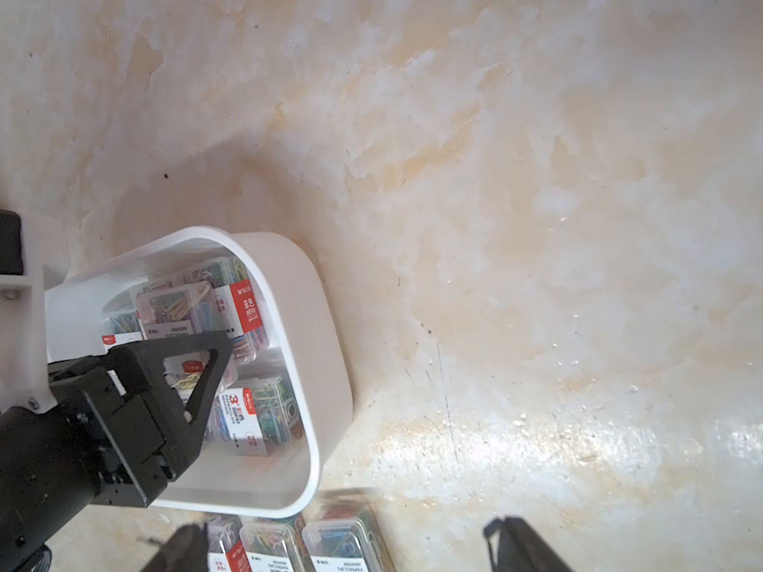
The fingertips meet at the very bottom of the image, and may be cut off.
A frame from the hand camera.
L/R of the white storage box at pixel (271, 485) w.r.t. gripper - Left
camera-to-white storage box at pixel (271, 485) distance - 11.2 inches
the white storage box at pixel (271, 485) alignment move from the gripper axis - 2.0 inches left, 5.3 inches down
